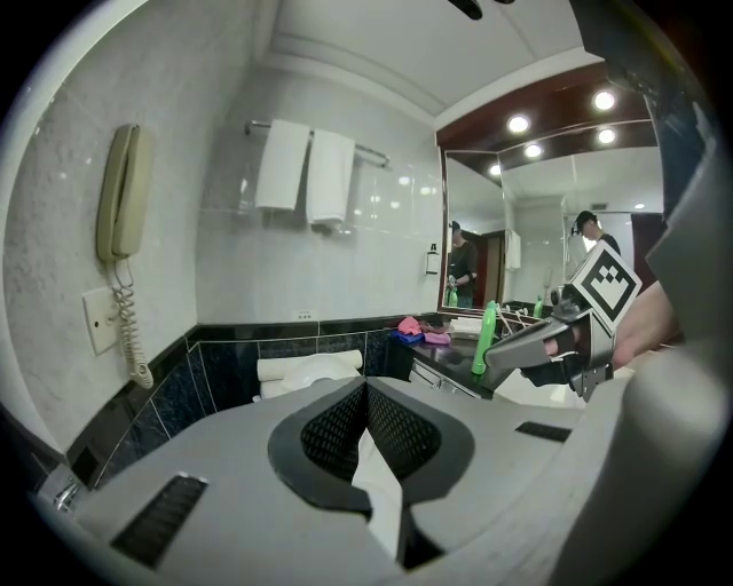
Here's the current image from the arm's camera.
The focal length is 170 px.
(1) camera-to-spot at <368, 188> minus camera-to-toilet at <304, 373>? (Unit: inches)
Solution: approximately 10.2 in
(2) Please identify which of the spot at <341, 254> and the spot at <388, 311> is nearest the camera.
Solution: the spot at <341, 254>
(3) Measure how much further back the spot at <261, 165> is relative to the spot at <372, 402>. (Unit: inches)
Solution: approximately 13.7 in
